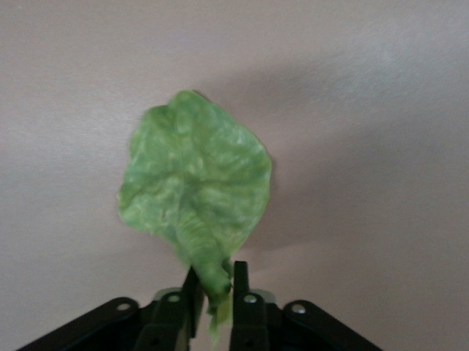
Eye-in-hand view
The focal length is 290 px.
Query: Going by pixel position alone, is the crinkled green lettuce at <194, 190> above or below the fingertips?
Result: above
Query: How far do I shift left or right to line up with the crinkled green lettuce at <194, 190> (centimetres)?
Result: left: 1.4 cm
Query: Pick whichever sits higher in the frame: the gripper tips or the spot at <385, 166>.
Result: the spot at <385, 166>
